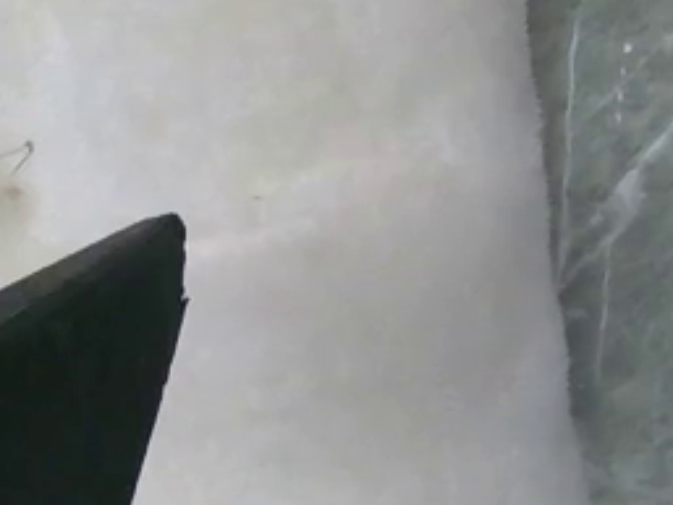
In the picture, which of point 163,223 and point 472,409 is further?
point 472,409

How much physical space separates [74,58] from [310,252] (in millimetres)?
94

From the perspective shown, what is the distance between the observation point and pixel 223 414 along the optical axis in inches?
12.86

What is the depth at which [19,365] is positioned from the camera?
0.361ft

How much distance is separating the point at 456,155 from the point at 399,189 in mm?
20

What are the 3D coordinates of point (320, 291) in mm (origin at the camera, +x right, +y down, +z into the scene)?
(-4, 11, 316)

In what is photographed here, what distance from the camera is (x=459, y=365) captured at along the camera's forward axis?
1.039 ft

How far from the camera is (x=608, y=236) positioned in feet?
1.387

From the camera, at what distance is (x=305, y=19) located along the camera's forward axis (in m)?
0.307

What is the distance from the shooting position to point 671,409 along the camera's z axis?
1.410 ft

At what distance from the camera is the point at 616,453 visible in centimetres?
43.2

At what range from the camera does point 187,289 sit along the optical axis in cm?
33.2

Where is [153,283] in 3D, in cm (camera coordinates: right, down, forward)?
(-2.4, 0.4, 14.4)

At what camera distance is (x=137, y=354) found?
0.140 metres

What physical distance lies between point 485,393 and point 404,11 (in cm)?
12.0

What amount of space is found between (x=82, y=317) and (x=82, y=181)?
0.768 ft

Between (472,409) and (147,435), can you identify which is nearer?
(147,435)

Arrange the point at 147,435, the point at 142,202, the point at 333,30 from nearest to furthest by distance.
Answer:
1. the point at 147,435
2. the point at 333,30
3. the point at 142,202

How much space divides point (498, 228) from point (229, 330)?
0.286ft

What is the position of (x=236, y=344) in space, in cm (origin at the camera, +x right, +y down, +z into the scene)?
(-2.9, 2.7, 32.5)

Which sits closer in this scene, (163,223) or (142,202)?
(163,223)

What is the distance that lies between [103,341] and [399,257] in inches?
7.44

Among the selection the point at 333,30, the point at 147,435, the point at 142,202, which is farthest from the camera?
the point at 142,202
